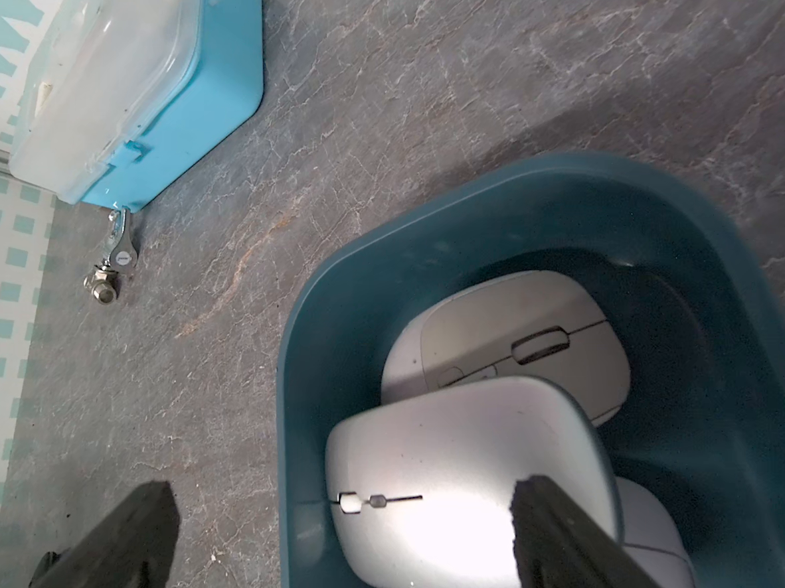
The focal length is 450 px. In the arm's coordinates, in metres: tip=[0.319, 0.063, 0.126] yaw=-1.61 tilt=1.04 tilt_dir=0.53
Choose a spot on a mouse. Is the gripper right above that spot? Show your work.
Mouse: at (430, 459)
Spot straight below the gripper: (472, 493)
Error right in the image ≈ -0.013 m
Error up in the image ≈ 0.008 m
Image right, in the arm's axes = (cos(yaw), sin(yaw)) = (cos(-1.61), sin(-1.61)) = (-0.039, -0.999)
Image up, in the arm's axes = (-sin(yaw), cos(yaw)) = (0.999, -0.039)
Move = error right · image right + error up · image up = -0.013 · (-0.039, -0.999) + 0.008 · (0.999, -0.039) = (0.008, 0.013) m
New position = tip + move = (0.319, 0.063) + (0.008, 0.013) = (0.327, 0.076) m
Distance to move = √(0.008² + 0.013²) = 0.015 m
Lined up (within 0.02 m)? 0.015 < 0.02, so yes
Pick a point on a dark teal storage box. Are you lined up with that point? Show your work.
Dark teal storage box: at (722, 434)
Spot straight below the gripper: (472, 493)
Error right in the image ≈ 0.058 m
Error up in the image ≈ 0.016 m
Image right, in the arm's axes = (cos(yaw), sin(yaw)) = (cos(-1.61), sin(-1.61)) = (-0.039, -0.999)
Image up, in the arm's axes = (-sin(yaw), cos(yaw)) = (0.999, -0.039)
Move = error right · image right + error up · image up = 0.058 · (-0.039, -0.999) + 0.016 · (0.999, -0.039) = (0.014, -0.059) m
New position = tip + move = (0.319, 0.063) + (0.014, -0.059) = (0.333, 0.004) m
Distance to move = √(0.014² + (-0.059)²) = 0.061 m
Lined up (within 0.02 m)? 0.061 ≥ 0.02, so no
